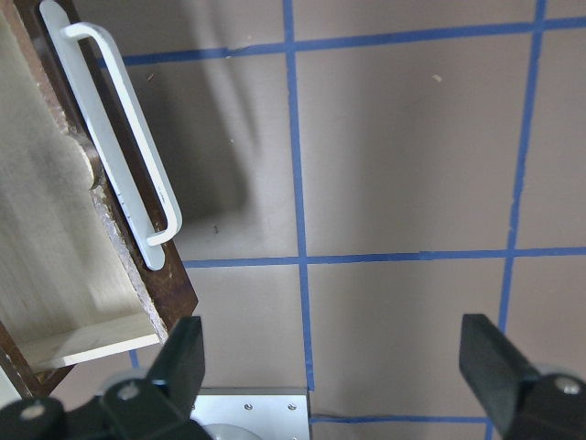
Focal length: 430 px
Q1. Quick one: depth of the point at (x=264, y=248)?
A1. 50.6 cm

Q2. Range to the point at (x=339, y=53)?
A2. 42.6 cm

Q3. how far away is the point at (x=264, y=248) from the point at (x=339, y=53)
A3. 23.0 cm

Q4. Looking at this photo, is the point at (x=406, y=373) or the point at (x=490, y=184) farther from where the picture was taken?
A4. the point at (x=406, y=373)

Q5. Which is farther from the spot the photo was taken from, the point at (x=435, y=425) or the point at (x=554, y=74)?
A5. the point at (x=435, y=425)

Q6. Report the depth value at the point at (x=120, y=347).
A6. 37.1 cm

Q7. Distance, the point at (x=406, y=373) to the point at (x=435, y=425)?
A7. 9.6 cm

